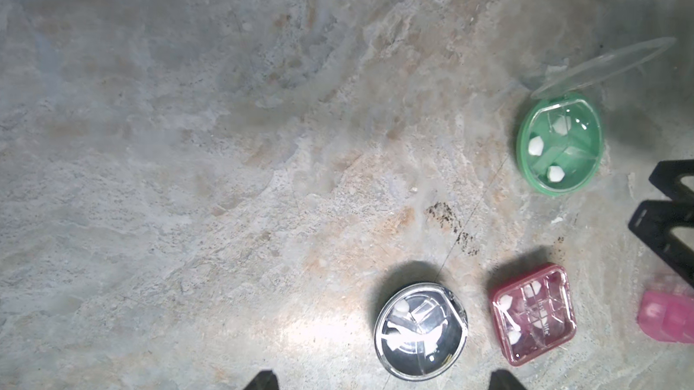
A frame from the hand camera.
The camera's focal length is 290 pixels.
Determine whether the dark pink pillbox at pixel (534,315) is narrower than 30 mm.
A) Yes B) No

B

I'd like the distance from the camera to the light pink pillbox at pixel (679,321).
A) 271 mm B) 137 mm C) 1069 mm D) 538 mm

A

